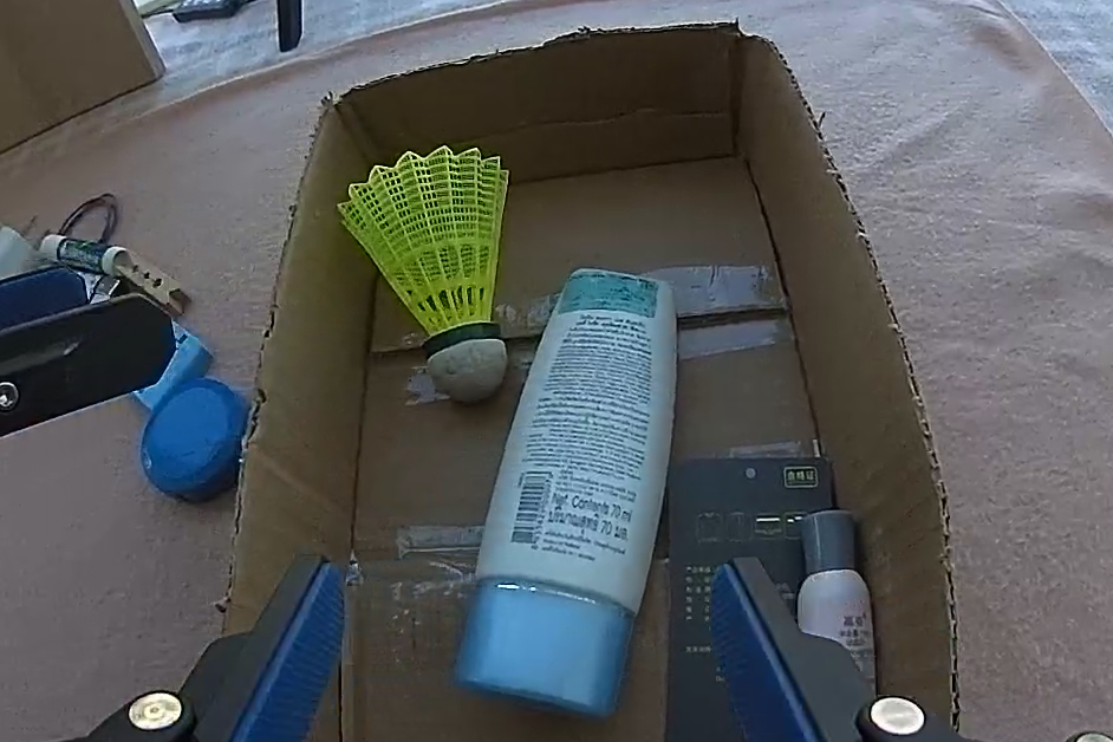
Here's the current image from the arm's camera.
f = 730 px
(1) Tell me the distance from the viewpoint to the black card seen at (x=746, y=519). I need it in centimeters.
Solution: 21 centimeters
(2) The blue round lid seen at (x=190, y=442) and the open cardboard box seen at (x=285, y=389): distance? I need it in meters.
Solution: 0.08 meters
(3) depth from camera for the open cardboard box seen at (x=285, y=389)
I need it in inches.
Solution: 8 inches
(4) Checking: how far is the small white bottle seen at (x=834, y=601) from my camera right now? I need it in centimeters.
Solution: 17 centimeters
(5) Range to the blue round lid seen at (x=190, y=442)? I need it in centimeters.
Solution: 26 centimeters
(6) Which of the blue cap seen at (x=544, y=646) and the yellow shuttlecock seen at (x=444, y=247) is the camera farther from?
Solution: the yellow shuttlecock
